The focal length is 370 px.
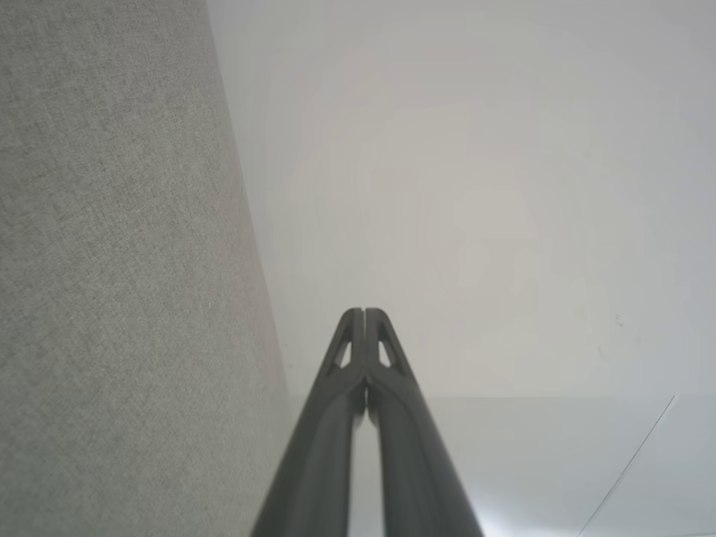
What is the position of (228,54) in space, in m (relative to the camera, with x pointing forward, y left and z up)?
(0.470, 0.170, 0.280)

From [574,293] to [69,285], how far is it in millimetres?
631

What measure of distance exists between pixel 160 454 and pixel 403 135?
1.449 feet

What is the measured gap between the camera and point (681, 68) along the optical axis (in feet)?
1.339

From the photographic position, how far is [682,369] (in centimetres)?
61.3

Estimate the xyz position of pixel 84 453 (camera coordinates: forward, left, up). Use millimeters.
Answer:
(173, 129, -88)

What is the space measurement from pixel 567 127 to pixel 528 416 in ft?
1.785

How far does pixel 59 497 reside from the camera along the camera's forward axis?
159 mm

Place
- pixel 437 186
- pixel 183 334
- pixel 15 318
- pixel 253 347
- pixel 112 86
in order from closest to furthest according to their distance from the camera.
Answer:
pixel 15 318 → pixel 112 86 → pixel 183 334 → pixel 253 347 → pixel 437 186

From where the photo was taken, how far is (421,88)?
1.535 ft

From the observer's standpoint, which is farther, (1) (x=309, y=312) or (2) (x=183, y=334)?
(1) (x=309, y=312)

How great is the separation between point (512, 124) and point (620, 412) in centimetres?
58.8

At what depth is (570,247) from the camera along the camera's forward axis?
0.542m

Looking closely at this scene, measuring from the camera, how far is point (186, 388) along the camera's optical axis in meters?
0.259

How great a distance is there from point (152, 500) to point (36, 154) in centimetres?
20.0

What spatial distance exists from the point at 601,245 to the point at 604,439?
44.1 centimetres

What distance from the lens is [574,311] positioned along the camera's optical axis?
593 mm

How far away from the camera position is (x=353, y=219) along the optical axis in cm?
56.2

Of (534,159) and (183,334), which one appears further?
(534,159)

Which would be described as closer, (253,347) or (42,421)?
(42,421)

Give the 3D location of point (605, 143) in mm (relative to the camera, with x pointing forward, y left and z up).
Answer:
(469, -331, 168)

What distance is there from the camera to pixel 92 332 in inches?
6.97

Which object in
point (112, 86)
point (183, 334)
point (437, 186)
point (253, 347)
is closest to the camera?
point (112, 86)
